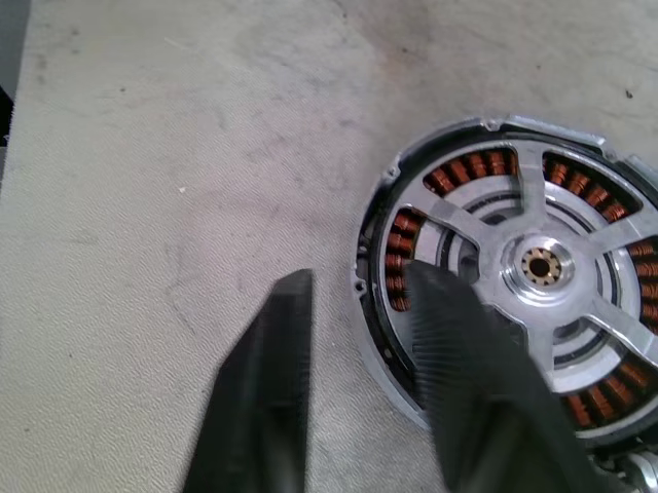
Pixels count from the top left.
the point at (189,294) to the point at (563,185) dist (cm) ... 11.9
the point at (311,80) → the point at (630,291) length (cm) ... 12.4
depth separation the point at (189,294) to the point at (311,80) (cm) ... 2.8
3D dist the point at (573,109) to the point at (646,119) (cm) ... 2.7
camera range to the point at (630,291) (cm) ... 10.9
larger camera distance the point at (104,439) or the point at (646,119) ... point at (646,119)
